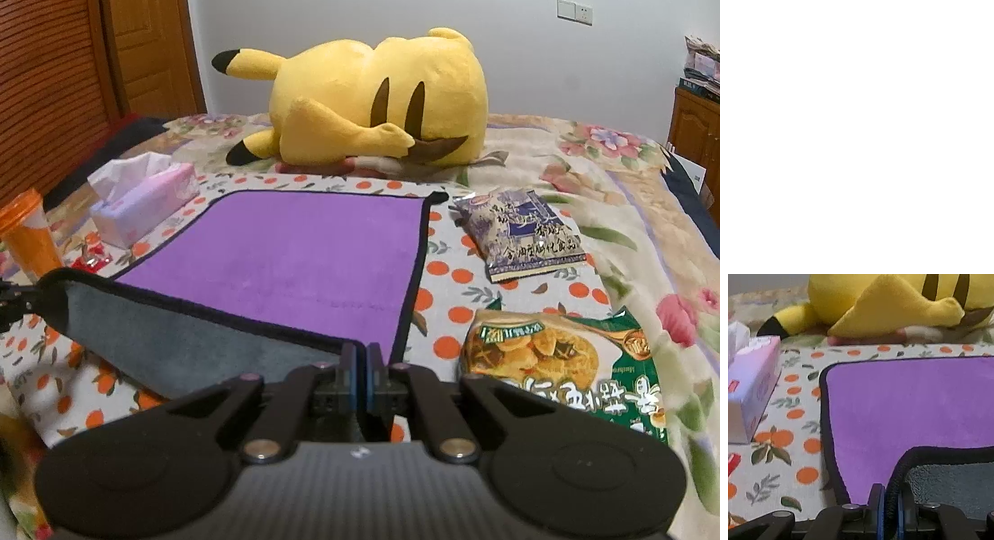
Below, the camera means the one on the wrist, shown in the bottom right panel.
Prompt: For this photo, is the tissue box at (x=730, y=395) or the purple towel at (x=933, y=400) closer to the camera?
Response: The tissue box.

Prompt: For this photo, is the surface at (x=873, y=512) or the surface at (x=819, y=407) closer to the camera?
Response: The surface at (x=873, y=512).

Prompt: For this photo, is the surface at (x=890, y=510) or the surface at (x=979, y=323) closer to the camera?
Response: The surface at (x=890, y=510).

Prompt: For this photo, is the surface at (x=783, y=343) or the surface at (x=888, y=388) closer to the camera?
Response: The surface at (x=888, y=388).

